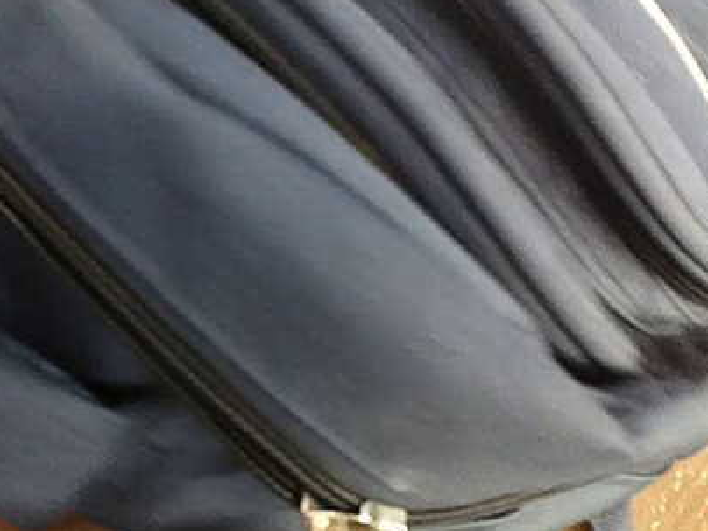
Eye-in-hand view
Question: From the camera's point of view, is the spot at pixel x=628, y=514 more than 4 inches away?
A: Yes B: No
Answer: A: Yes

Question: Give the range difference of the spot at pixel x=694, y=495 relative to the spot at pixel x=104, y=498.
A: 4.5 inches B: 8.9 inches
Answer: A: 4.5 inches

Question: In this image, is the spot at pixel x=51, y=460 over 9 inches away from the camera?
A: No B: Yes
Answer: A: No

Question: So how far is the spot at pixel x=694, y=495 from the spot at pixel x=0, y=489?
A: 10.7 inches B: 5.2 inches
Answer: A: 10.7 inches

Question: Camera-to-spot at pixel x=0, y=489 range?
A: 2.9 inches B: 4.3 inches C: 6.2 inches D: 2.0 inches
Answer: B: 4.3 inches

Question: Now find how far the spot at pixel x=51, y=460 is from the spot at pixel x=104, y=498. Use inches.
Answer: 0.6 inches.

